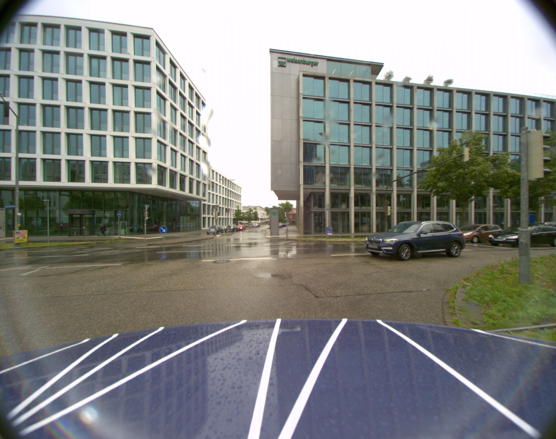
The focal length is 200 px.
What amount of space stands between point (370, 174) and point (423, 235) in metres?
25.9

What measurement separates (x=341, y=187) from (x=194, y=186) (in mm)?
26503

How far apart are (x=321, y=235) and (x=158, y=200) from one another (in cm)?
2815

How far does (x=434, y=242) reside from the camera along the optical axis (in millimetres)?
8559

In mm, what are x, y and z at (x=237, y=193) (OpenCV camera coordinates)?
(-16912, -11423, 79143)

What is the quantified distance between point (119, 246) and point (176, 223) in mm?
24968

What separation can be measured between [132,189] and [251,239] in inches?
710

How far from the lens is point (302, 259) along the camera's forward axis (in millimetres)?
9630

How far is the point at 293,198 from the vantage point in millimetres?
41273

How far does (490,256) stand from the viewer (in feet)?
34.1

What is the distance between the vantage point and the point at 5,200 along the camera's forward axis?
76394 mm

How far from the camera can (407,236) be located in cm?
893

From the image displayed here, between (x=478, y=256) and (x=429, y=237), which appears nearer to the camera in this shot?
(x=429, y=237)

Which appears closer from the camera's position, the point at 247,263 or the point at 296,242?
the point at 247,263

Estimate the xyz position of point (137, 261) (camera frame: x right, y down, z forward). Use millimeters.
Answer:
(-6381, 1802, 8823)

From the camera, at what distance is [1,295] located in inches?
187

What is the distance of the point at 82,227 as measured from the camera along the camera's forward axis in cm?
2694

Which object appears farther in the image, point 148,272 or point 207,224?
point 207,224

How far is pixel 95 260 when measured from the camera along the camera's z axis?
29.9ft

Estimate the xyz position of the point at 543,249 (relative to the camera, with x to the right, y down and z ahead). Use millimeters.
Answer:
(17863, 1875, 13175)

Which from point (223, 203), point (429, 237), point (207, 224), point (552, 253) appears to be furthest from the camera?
point (223, 203)

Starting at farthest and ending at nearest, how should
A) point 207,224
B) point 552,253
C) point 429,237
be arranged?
point 207,224
point 552,253
point 429,237

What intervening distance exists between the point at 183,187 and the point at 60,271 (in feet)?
94.3
